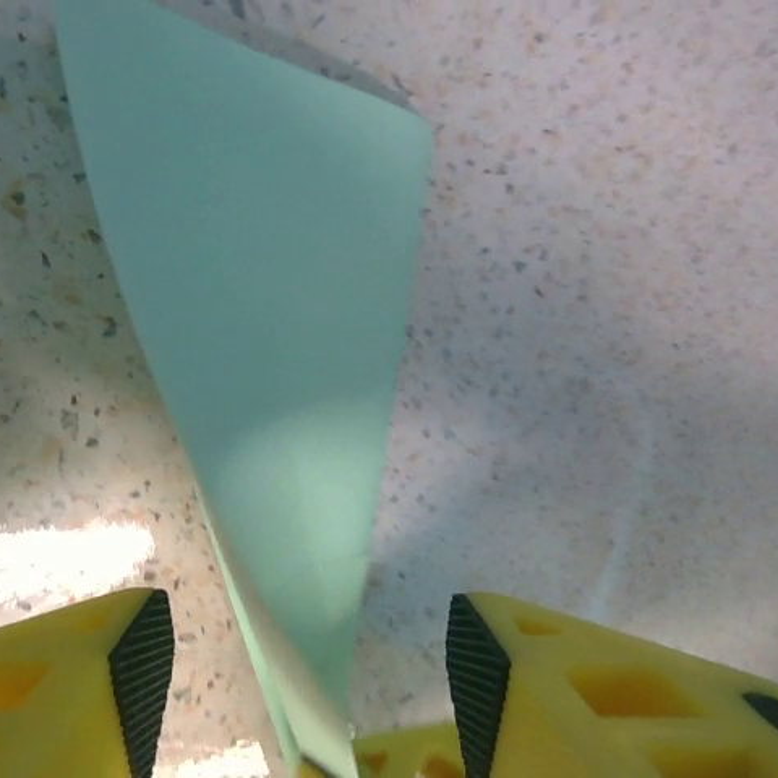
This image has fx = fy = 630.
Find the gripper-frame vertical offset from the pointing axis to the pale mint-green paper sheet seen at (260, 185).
2.1 inches up
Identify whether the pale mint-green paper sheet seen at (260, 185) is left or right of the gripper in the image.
left
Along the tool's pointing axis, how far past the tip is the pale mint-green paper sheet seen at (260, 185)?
2.3 inches
